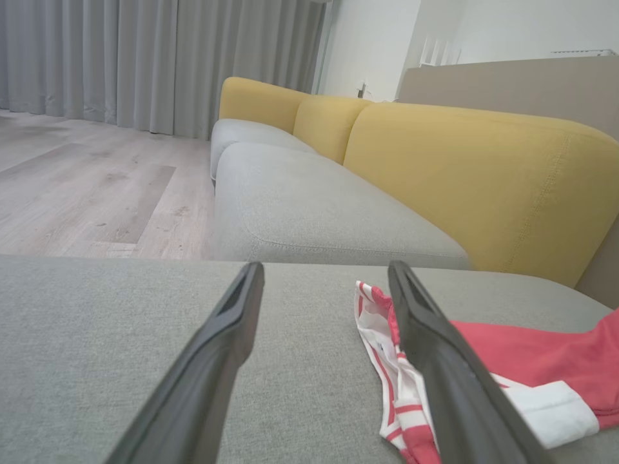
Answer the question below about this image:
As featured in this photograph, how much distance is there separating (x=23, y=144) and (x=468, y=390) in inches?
104.34

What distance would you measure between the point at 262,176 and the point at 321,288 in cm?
59.7

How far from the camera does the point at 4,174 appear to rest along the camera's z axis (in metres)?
1.440

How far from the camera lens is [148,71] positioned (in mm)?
3025

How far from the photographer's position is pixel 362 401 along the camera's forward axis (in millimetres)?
213

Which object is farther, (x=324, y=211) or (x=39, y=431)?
(x=324, y=211)

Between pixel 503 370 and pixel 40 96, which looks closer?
pixel 503 370

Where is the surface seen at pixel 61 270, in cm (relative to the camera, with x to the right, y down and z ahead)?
(-24.3, 3.8, 31.1)

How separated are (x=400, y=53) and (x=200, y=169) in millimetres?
1461

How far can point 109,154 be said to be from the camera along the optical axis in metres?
2.114

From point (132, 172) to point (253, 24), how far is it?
2128mm

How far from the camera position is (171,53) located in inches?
118.53

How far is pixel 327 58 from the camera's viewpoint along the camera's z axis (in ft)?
9.999

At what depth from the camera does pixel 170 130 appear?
3249mm

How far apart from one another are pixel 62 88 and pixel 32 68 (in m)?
0.253

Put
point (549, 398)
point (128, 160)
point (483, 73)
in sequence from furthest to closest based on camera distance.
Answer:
point (128, 160) > point (483, 73) > point (549, 398)

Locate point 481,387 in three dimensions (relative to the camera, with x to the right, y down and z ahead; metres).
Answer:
(0.034, 0.031, 0.059)

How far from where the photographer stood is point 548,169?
25.37 inches

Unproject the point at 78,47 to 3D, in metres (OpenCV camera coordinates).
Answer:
(-2.052, -1.644, 2.855)

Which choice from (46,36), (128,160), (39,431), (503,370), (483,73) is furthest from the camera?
(46,36)

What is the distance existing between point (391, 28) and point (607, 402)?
7.195ft

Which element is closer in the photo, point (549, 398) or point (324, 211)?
point (549, 398)

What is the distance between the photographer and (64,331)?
0.228 meters
